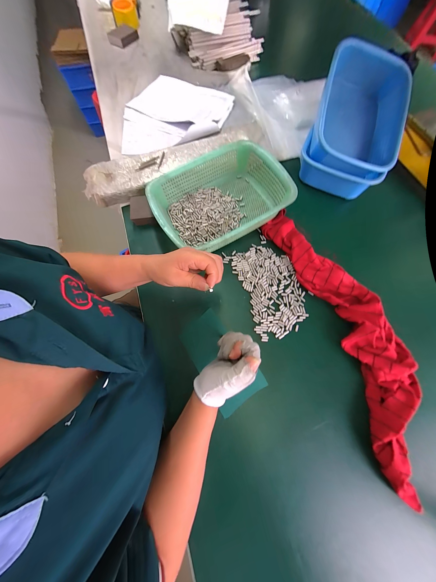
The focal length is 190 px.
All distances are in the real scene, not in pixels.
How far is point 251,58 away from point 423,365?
115.5cm

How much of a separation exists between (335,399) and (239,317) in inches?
9.15

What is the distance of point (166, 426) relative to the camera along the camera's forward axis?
1.048 ft

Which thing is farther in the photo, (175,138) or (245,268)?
(175,138)

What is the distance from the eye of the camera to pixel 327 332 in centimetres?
39.5

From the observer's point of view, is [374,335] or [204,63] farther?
[204,63]

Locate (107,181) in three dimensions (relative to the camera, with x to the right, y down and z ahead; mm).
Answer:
(-273, -268, 472)

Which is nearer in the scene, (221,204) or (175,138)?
(221,204)

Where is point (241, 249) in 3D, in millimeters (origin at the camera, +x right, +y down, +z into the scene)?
(57, -100, 462)

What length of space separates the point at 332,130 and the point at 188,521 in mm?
987

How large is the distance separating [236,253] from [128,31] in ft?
3.47

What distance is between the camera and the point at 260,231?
0.48m

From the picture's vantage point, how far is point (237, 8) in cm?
70.7

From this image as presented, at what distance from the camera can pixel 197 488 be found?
275 mm

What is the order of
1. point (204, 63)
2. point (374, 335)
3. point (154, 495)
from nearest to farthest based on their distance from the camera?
point (154, 495), point (374, 335), point (204, 63)

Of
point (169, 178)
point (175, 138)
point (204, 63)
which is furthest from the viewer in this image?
point (204, 63)

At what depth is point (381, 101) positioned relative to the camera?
516 millimetres

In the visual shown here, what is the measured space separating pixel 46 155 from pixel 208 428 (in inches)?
82.12

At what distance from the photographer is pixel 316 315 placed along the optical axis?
1.344ft

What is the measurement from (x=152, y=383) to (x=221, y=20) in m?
1.18

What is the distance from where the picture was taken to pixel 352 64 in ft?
1.58

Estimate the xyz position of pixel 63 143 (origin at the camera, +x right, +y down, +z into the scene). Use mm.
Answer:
(-1057, -1007, 1312)

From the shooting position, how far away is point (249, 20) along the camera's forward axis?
2.359ft
